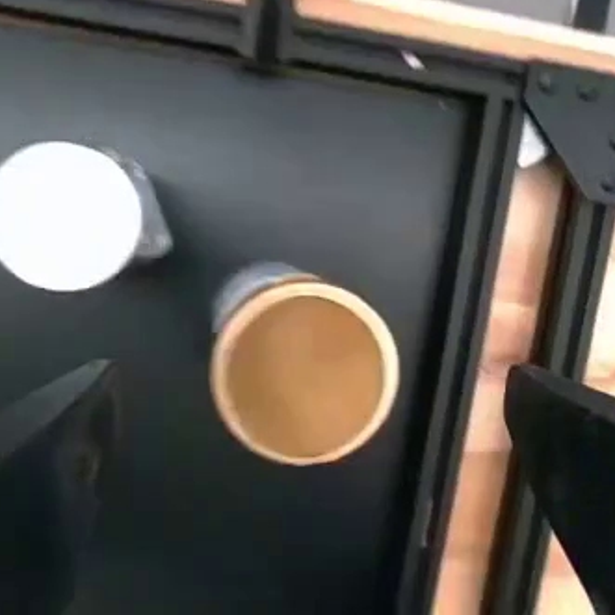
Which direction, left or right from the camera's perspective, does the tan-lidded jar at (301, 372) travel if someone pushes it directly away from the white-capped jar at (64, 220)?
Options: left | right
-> right
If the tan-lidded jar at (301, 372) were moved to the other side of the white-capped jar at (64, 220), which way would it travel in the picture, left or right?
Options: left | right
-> left
